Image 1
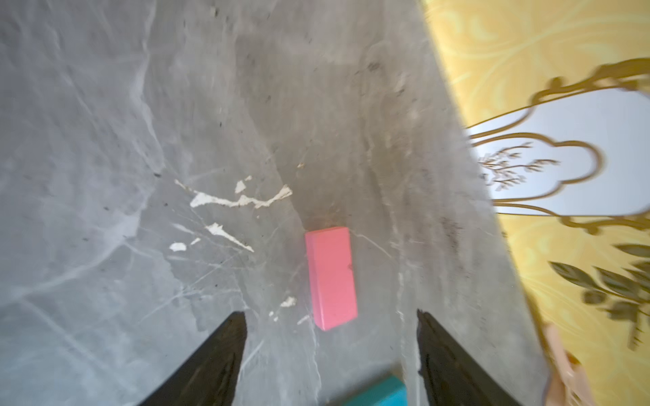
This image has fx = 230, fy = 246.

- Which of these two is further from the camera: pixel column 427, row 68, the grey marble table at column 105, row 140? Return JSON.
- {"value": "pixel column 427, row 68"}
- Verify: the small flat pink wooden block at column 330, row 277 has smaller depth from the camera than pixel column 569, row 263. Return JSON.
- {"value": true}
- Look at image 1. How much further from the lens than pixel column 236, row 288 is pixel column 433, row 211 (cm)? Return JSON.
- {"value_cm": 9.0}
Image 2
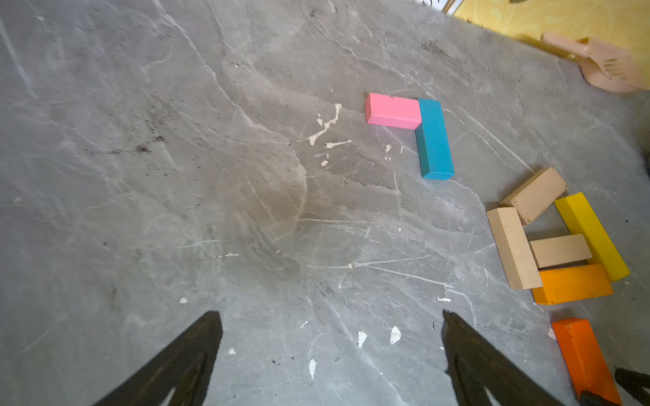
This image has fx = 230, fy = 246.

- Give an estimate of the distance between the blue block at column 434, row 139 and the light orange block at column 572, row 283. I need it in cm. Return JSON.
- {"value_cm": 19.0}
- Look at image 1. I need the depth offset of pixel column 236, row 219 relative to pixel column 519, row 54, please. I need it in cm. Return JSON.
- {"value_cm": -8.3}
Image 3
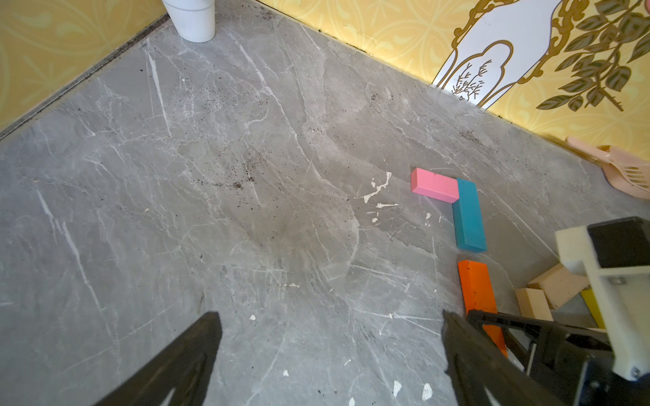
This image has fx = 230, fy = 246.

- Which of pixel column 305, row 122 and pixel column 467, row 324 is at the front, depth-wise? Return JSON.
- {"value": "pixel column 467, row 324"}
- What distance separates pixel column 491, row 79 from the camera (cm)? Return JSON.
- {"value_cm": 41.3}
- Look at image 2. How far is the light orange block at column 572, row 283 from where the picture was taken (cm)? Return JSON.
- {"value_cm": 22.6}
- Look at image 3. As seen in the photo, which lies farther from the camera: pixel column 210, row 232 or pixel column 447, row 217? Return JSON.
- {"value": "pixel column 447, row 217"}
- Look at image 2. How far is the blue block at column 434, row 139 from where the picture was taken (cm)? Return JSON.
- {"value_cm": 24.8}
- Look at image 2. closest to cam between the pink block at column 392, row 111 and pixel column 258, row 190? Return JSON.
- {"value": "pixel column 258, row 190"}
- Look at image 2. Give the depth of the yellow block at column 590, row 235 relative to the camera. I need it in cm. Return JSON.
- {"value_cm": 25.0}
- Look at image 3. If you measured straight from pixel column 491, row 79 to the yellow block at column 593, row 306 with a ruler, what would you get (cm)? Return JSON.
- {"value_cm": 35.3}
